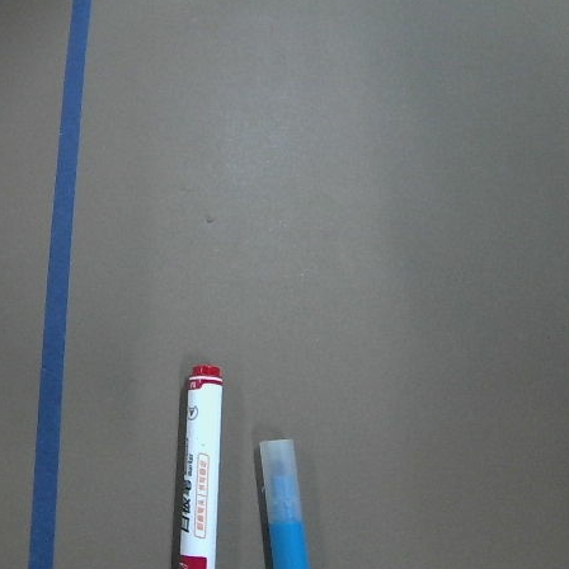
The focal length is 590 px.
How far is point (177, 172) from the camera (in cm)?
31.3
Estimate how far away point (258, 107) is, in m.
0.33
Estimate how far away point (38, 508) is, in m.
0.25
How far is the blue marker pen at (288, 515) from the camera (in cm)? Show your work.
Physical size ≈ 1.4 cm
Edge pixels: (268, 517), (300, 514)
Size in the image = √((300 - 268)² + (517 - 514)²) = 32 px
Depth = focal length · physical size / size in the image = 590 · 1.4 / 32 = 25.8 cm
